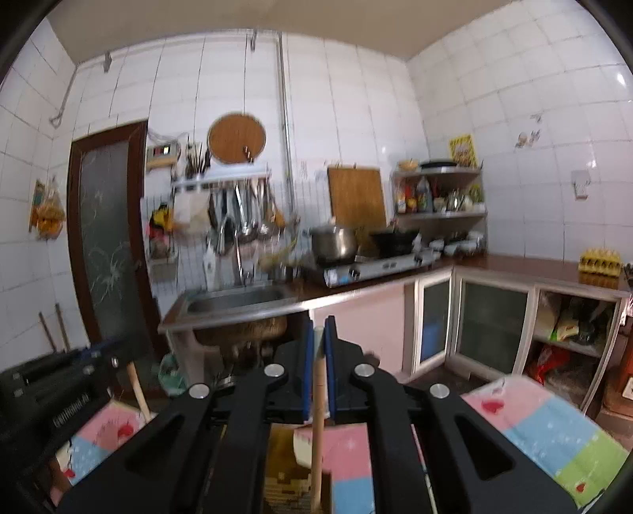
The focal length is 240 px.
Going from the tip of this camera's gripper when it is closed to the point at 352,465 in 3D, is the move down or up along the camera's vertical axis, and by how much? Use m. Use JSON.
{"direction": "down", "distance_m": 0.213}

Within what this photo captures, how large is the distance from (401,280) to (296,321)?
0.53 metres

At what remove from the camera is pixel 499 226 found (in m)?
1.42

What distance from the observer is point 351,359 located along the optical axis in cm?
8.8

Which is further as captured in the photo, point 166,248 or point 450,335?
point 450,335

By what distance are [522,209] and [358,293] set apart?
1346mm

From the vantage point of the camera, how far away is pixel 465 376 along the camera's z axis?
122.4cm

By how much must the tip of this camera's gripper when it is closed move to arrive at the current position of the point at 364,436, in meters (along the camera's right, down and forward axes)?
(0.062, 0.203, 0.134)

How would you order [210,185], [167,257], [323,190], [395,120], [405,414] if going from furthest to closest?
[395,120], [323,190], [210,185], [167,257], [405,414]

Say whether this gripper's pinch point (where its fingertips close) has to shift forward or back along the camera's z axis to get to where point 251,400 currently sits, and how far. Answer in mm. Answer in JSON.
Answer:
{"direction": "back", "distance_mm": 67}

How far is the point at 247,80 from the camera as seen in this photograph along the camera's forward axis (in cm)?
130.0

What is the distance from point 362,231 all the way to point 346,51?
1.67 metres

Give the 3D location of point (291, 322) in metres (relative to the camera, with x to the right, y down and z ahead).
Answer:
(-0.118, 0.282, 1.077)

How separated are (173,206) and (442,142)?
6.906 feet

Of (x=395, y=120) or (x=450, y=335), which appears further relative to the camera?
(x=395, y=120)

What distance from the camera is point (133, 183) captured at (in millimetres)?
1118

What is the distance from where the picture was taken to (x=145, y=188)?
115.0 cm

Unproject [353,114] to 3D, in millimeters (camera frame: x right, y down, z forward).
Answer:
(280, -1112, 1624)

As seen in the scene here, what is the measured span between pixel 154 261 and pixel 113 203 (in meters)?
0.55

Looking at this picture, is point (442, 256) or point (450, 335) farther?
point (442, 256)

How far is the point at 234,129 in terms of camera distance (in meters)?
1.30

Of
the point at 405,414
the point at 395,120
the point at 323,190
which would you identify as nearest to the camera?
the point at 405,414

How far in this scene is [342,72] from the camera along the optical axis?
1.56 metres

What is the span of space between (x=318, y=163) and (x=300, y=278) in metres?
0.78

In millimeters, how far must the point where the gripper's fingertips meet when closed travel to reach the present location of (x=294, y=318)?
957

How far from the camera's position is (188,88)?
115.7cm

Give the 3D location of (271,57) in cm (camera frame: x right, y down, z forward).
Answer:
(-34.0, -151.9, 133.5)
